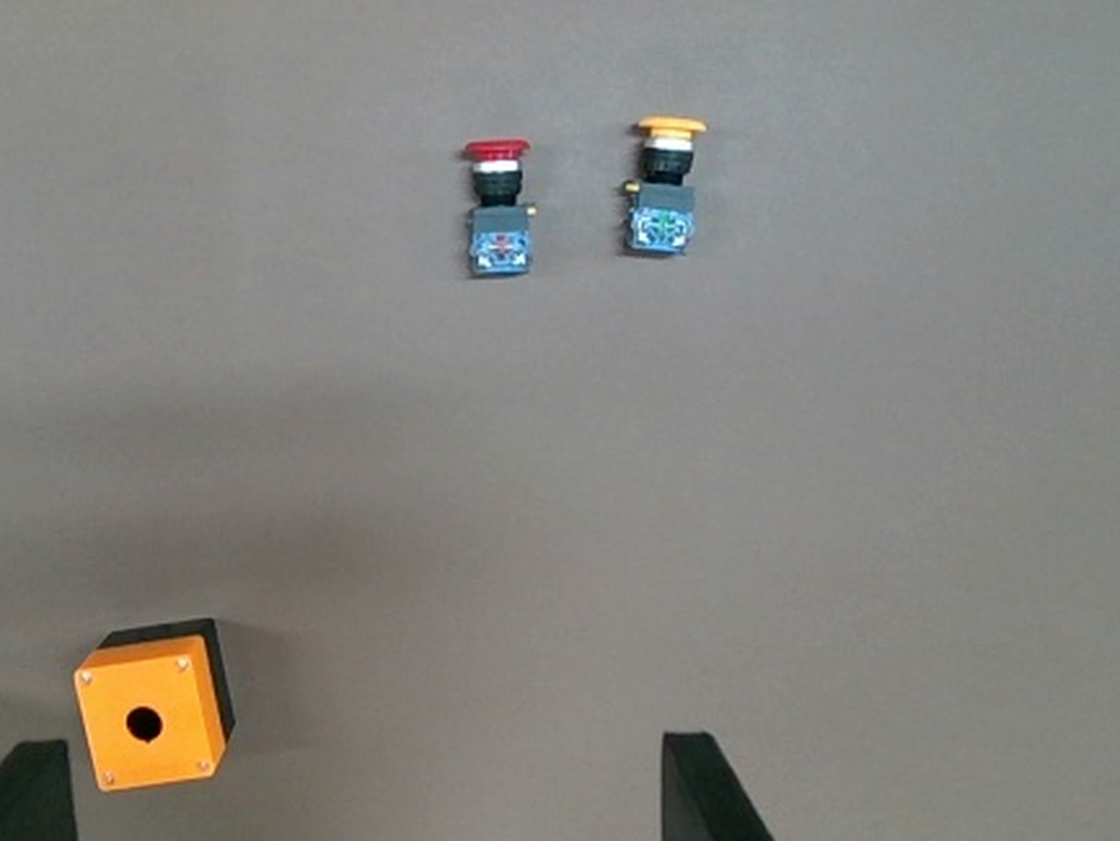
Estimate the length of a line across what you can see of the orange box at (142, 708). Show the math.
Physical size ≈ 8.8 cm
Edges: (84, 720), (229, 691)
Size in the image = √((229 − 84)² + (720 − 691)²) = 148 px
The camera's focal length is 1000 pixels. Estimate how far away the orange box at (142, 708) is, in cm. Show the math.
Distance = focal length × physical size / size in the image = 1000 × 8.8 / 148 = 59.5 cm
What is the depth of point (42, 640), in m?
0.649
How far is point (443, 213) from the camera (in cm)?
60.6
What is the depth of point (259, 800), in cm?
66.2
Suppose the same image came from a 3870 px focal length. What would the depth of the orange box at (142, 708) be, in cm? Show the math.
Distance = focal length × physical size / size in the image = 3870 × 8.8 / 148 = 230.1 cm
